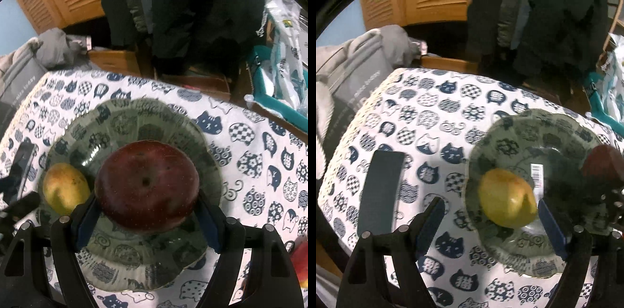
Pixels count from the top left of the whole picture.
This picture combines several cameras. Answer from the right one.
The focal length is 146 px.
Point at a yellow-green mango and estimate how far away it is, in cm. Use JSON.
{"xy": [508, 199], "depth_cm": 14.6}
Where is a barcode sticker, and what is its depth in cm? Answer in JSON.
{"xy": [537, 175], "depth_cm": 22.9}
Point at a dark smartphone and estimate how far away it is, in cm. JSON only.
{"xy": [380, 191], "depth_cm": 17.7}
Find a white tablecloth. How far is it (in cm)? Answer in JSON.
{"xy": [415, 123], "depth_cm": 24.0}
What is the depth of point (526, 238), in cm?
19.0
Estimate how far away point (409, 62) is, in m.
0.453
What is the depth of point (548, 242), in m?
0.188
